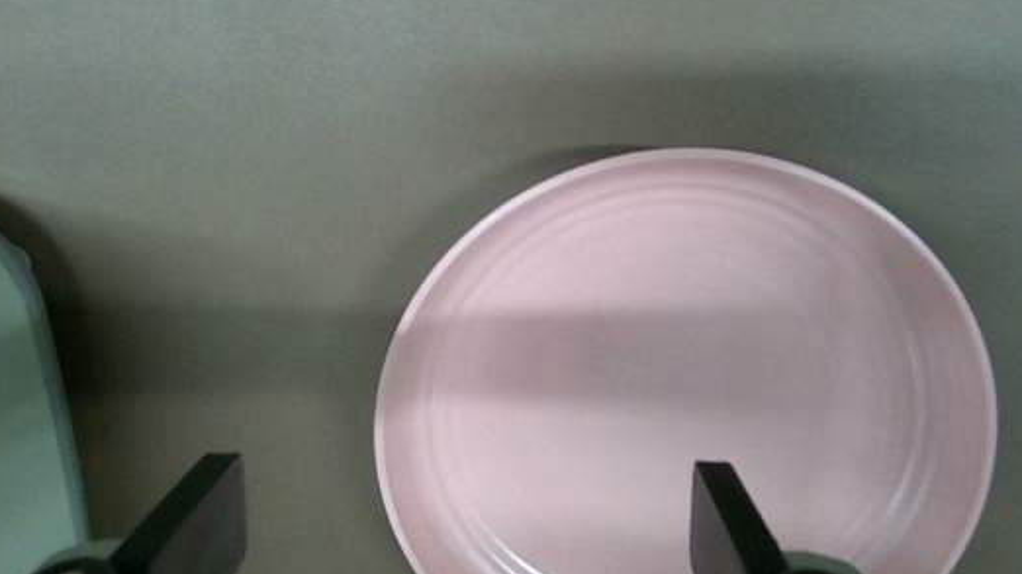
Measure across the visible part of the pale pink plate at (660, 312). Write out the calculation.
Physical size ≈ 19.5 cm
Edge pixels: (380, 477), (979, 333)
Apparent size = sqrt((979 - 380)^2 + (477 - 333)^2) = 616 px
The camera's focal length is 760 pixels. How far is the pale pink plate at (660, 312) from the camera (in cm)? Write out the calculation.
Distance = focal length * physical size / apparent size = 760 * 19.5 / 616 = 24.1 cm
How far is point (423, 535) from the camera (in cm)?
26.2
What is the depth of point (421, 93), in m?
0.248
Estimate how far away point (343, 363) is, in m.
0.270
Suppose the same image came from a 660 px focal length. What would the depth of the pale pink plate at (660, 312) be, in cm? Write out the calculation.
Distance = focal length * physical size / apparent size = 660 * 19.5 / 616 = 20.9 cm
